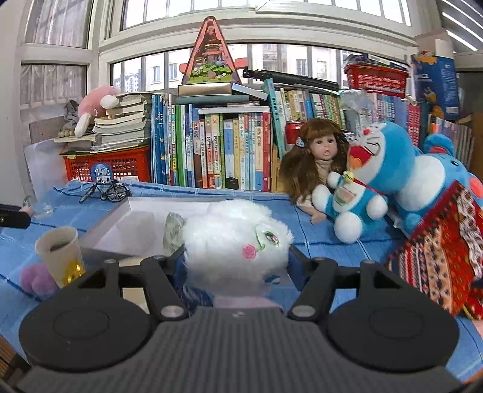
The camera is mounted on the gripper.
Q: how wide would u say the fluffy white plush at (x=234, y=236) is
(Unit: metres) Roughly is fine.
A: 0.06 metres
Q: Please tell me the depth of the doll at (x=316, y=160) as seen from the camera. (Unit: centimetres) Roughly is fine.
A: 52 centimetres
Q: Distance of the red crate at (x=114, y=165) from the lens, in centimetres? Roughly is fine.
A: 64 centimetres
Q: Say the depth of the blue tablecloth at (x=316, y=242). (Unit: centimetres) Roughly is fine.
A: 40 centimetres
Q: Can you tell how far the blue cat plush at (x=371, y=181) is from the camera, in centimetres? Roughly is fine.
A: 35 centimetres
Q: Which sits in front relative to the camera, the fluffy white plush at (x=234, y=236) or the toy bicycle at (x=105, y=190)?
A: the fluffy white plush
